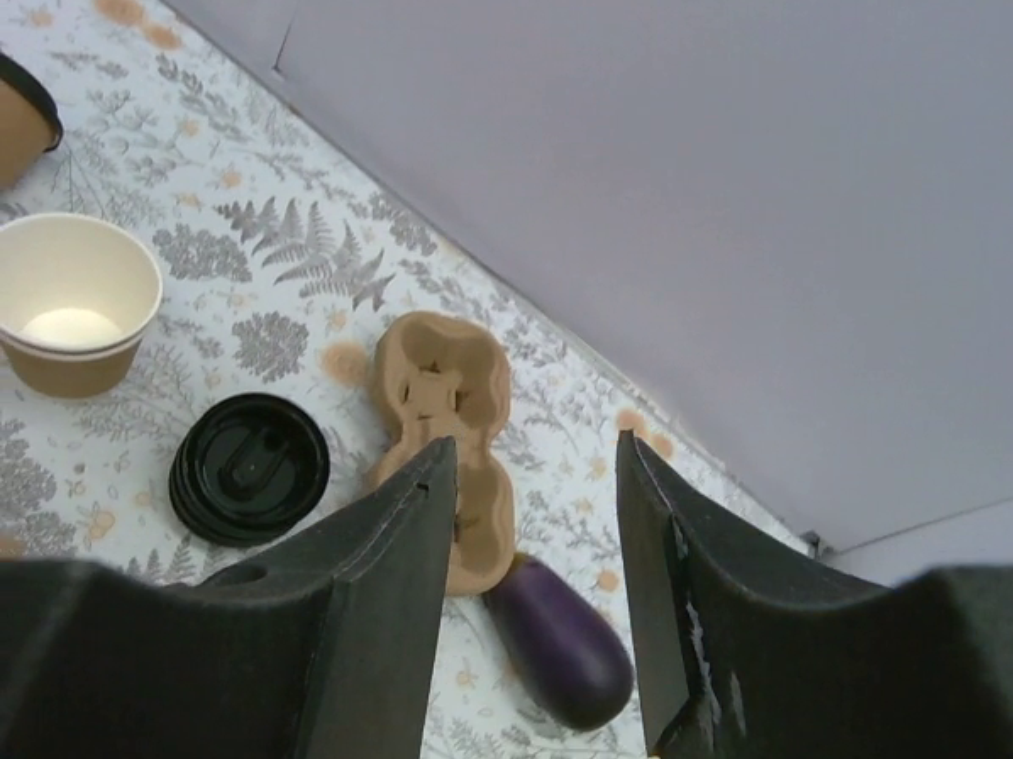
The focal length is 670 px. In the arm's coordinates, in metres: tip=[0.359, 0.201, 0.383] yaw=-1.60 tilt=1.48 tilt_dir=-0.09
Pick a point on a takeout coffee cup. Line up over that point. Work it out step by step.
Takeout coffee cup: at (80, 283)
Where the gripper would land: (248, 680)
Gap right in the image ≈ -0.161 m
Gap up in the image ≈ 0.209 m
Image right, in the arm's axes = (cos(yaw), sin(yaw)) = (cos(-1.60), sin(-1.60)) = (-0.029, -1.000)
Image up, in the arm's axes = (-sin(yaw), cos(yaw)) = (1.000, -0.029)
Move = gap right · image right + gap up · image up = -0.161 · (-0.029, -1.000) + 0.209 · (1.000, -0.029) = (0.214, 0.155) m
Goal = tip + move = (0.359, 0.201) + (0.214, 0.155) = (0.573, 0.356) m
Distance to move = √(0.214² + 0.155²) = 0.264 m
Lined up to begin with (within 0.02 m)? 0.264 ≥ 0.02, so no
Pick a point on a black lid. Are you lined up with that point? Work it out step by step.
Black lid: at (249, 470)
Where the gripper would land: (248, 680)
Gap right in the image ≈ -0.033 m
Gap up in the image ≈ 0.115 m
Image right, in the arm's axes = (cos(yaw), sin(yaw)) = (cos(-1.60), sin(-1.60)) = (-0.029, -1.000)
Image up, in the arm's axes = (-sin(yaw), cos(yaw)) = (1.000, -0.029)
Move = gap right · image right + gap up · image up = -0.033 · (-0.029, -1.000) + 0.115 · (1.000, -0.029) = (0.116, 0.030) m
Goal = tip + move = (0.359, 0.201) + (0.116, 0.030) = (0.475, 0.231) m
Distance to move = √(0.116² + 0.030²) = 0.120 m
Lined up (within 0.02 m)? 0.120 ≥ 0.02, so no
